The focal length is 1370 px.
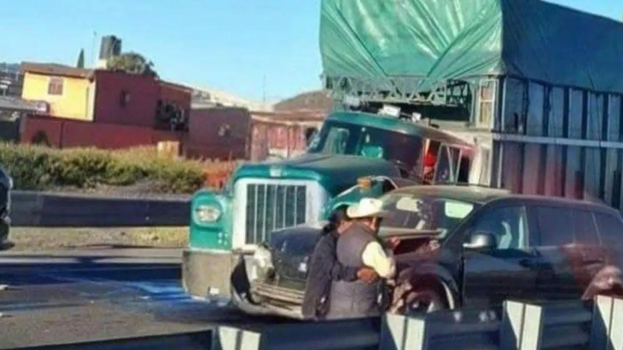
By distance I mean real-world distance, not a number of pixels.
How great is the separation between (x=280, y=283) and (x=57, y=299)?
3753 millimetres

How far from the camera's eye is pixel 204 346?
20.9 ft

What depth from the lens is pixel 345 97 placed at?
19253 mm

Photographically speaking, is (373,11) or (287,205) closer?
(287,205)

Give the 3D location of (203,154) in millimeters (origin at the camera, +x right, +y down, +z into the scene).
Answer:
(-5190, -974, 65884)

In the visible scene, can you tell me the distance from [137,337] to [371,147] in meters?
10.8

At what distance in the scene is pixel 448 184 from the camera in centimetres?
1634

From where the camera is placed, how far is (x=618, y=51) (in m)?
21.7

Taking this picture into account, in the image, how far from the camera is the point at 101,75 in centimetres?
6473

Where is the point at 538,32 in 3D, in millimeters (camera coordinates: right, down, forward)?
(3184, -2007, 19193)

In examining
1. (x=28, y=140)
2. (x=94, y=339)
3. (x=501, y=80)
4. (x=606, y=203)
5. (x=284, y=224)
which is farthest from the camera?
(x=28, y=140)

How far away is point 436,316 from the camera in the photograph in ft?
26.9

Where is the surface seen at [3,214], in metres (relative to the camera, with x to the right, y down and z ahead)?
(-3.84, 0.49, 17.14)

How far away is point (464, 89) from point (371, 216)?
8926 mm

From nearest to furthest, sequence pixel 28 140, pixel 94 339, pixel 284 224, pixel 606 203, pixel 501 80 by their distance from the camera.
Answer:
pixel 94 339 < pixel 284 224 < pixel 501 80 < pixel 606 203 < pixel 28 140

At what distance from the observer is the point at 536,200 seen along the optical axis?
1331cm

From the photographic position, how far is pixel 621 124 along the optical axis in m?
21.9

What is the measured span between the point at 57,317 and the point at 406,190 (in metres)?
3.81

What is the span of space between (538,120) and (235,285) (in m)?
7.03

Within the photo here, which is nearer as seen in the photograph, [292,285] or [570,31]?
[292,285]

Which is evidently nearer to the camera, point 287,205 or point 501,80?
point 287,205

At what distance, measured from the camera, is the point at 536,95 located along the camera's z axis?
18982mm

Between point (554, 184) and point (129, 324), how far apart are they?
814 cm
